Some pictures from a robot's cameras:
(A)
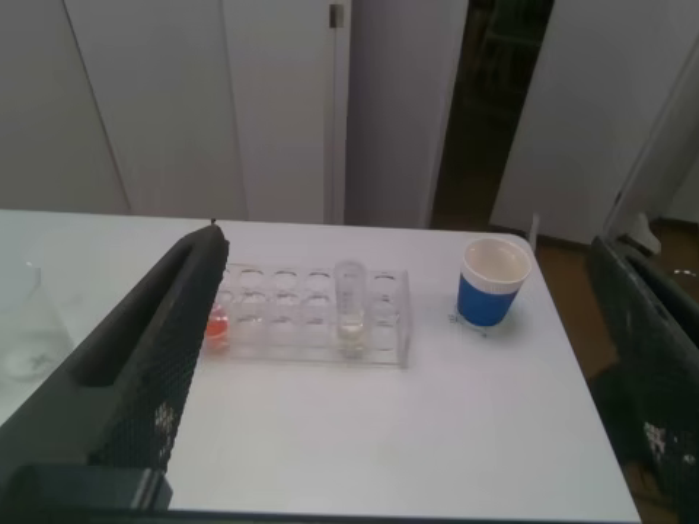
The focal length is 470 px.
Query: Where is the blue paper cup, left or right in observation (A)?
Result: Right
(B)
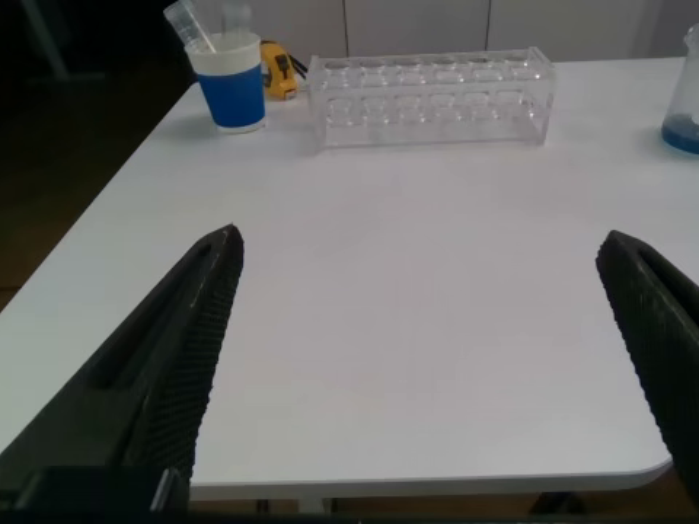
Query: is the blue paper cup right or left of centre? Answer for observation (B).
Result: Left
